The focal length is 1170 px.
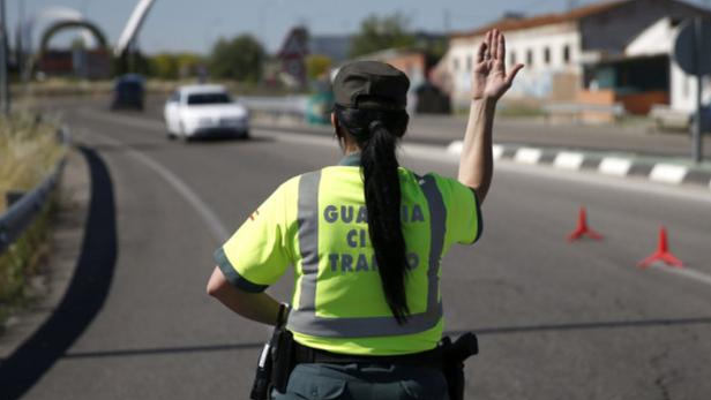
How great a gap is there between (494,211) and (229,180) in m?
6.97

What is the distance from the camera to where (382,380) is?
2.82m

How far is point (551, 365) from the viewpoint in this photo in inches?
267

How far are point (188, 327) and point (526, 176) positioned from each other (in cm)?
1322

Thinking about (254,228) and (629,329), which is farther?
(629,329)

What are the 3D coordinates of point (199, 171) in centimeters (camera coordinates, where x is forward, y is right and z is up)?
(2391, -320, 59)

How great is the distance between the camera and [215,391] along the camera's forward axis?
20.9 feet

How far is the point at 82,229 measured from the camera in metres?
14.7

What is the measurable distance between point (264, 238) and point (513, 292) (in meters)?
6.73

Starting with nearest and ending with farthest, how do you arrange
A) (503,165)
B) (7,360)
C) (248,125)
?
(7,360)
(503,165)
(248,125)

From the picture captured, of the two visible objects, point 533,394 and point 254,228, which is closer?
point 254,228

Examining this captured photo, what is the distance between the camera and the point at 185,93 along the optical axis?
35.5 meters

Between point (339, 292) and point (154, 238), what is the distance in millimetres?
11076

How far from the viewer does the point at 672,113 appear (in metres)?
37.1

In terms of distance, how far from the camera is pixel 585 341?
7.45 metres

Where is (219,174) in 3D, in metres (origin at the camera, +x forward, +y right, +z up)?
(22.49, -2.61, 0.49)

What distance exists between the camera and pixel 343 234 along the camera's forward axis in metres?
2.85

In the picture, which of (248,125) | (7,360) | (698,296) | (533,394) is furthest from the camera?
(248,125)

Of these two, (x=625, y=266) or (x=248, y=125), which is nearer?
(x=625, y=266)

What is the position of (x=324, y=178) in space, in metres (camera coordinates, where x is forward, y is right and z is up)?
(2.92, -0.08, 0.05)

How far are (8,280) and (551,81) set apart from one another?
59575 millimetres

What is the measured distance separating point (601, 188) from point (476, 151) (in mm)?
15480

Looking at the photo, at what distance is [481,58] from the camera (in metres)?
3.33
